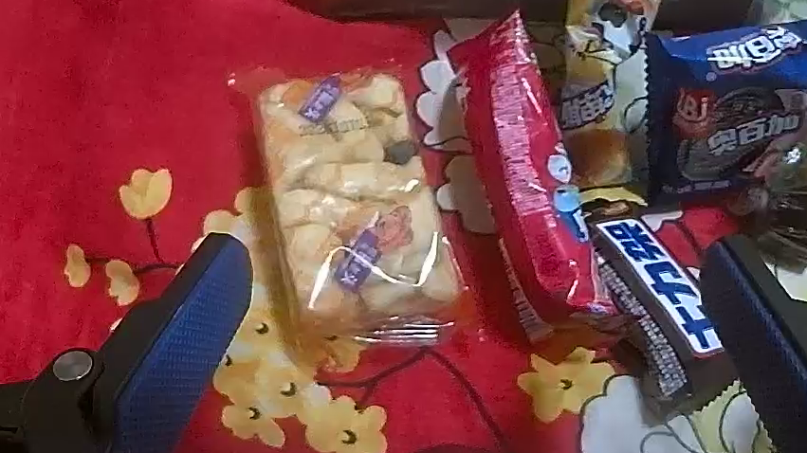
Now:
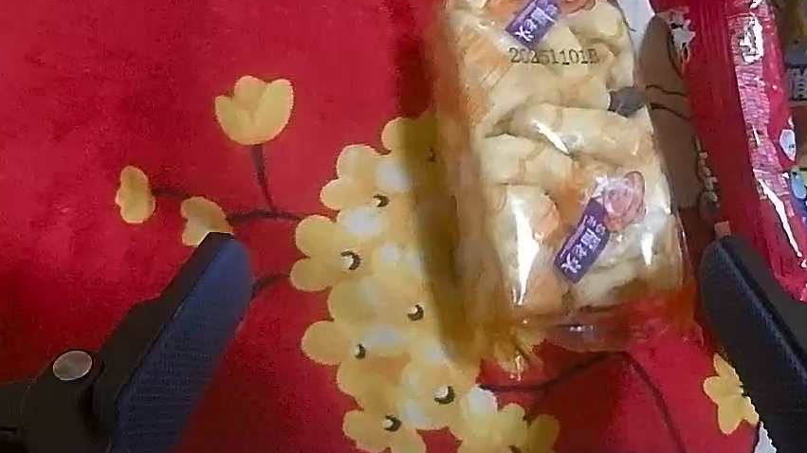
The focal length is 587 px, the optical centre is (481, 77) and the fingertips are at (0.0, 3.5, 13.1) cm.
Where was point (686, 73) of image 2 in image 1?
[465, 122]
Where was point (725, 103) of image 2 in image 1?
[491, 142]
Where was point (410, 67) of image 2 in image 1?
[251, 149]
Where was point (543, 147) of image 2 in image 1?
[325, 195]
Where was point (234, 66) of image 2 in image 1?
[129, 164]
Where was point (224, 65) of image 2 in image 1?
[121, 164]
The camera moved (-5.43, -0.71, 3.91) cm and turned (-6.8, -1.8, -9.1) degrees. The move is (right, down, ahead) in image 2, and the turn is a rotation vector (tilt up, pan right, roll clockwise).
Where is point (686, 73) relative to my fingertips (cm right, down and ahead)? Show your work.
Match in image 1: (465, 122)
Lens distortion: small
With the camera's turn undone = (465, 122) rotated by (6.8, 1.8, 9.1) degrees = (482, 51)
Parallax in x = 482 - 686 = -204 px
Pixels from centre = 482 - 481 = 1 px
Depth = (focal length * move right - pixels from centre * move ahead) / parallax = (587 * (-5.43) - 1 * 3.91) / (-204) = (-3187.41 - 3.91) / (-204) = -3191.32 / (-204) = 15.6 cm
Right of the camera ≈ 5.7 cm
Down from the camera ≈ -0.1 cm
From the fingertips = (right, down, depth) - fingertips = (5.7, -0.1, 15.6) - (0.0, 3.5, 13.1) = (5.7, -3.6, 2.5) cm
Between the fingers? no
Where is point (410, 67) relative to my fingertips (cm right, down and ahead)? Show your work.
Match in image 1: (251, 149)
Lens distortion: too large to triangulate
Estimated depth ≈ 14.5 cm
Right of the camera = (x - centre x) * depth / focal length = (410 - 481) * 14.5 / 587 = -1.8 cm
Down from the camera = (y - centre y) * depth / focal length = (67 - 77) * 14.5 / 587 = -0.2 cm
From the fingertips = (right, down, depth) - fingertips = (-1.8, -0.2, 14.5) - (0.0, 3.5, 13.1) = (-1.8, -3.7, 1.4) cm
Between the fingers? no
